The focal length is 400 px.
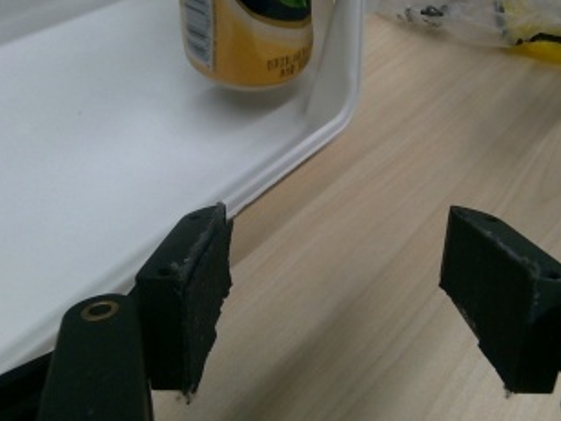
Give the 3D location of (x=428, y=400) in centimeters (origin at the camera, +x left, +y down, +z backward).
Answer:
(-5.6, 7.2, -14.6)

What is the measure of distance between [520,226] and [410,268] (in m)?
0.06

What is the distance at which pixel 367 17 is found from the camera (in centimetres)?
26.6

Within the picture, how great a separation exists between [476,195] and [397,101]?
0.07 meters

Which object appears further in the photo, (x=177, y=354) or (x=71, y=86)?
(x=71, y=86)

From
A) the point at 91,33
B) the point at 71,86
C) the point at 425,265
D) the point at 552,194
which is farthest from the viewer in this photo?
the point at 91,33

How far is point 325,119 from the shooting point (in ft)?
0.62

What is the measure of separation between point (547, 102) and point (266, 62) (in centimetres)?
17.5

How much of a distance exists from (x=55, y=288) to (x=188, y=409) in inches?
2.87

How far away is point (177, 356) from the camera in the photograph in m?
0.07

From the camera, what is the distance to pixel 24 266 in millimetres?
168

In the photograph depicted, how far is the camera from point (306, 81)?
0.23 m

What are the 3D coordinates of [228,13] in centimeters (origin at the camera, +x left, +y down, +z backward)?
(2.2, -8.4, -17.0)

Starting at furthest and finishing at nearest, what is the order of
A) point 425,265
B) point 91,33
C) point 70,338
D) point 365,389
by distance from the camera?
point 91,33 → point 425,265 → point 365,389 → point 70,338

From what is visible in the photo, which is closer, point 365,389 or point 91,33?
point 365,389

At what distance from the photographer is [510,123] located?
0.723 ft

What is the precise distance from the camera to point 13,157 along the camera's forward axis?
19.5cm

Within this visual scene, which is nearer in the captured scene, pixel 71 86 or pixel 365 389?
pixel 365 389

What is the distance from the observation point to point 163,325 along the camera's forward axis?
0.07 meters

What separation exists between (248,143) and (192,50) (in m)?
0.05

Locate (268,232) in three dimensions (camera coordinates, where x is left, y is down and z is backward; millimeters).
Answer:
(5, 10, -180)

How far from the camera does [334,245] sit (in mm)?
178
